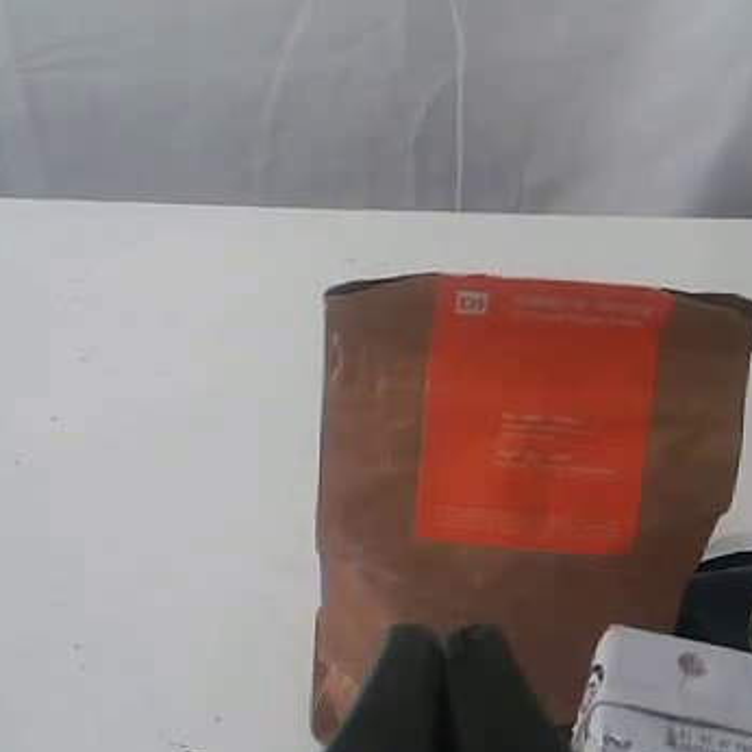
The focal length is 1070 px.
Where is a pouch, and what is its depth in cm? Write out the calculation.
Location: (531, 492)
Edges: (320, 503), (716, 519)
Size in the image = sqrt((716 - 320)**2 + (519 - 503)**2) = 396 px
Actual size ~ 11.8 cm
Depth = focal length * actual size / size in the image = 1070 * 11.8 / 396 = 31.9 cm
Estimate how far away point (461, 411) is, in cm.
30.6
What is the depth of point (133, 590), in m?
0.425
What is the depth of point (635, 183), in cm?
79.0
